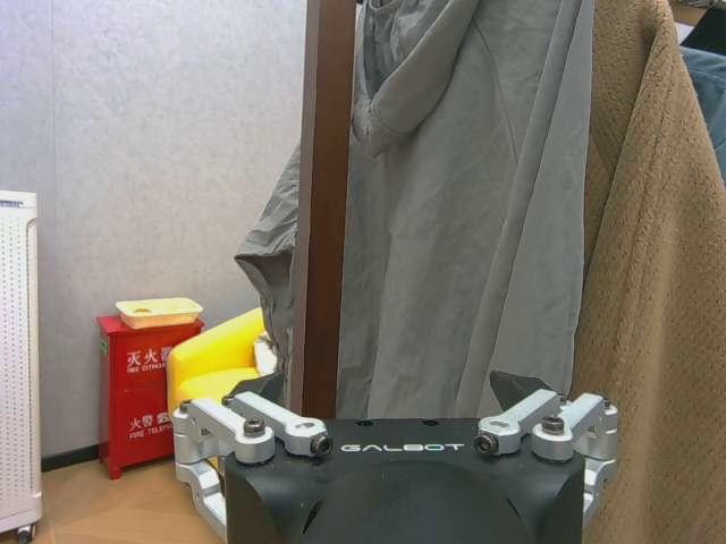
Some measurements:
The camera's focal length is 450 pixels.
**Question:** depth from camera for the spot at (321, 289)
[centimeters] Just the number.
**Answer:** 39.2

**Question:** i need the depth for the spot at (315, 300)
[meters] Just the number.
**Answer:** 0.392

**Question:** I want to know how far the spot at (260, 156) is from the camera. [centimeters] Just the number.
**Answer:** 211.7

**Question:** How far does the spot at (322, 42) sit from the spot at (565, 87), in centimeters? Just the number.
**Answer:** 21.8

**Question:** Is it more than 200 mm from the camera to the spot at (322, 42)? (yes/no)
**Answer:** yes

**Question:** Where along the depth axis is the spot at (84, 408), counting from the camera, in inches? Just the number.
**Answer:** 62.5

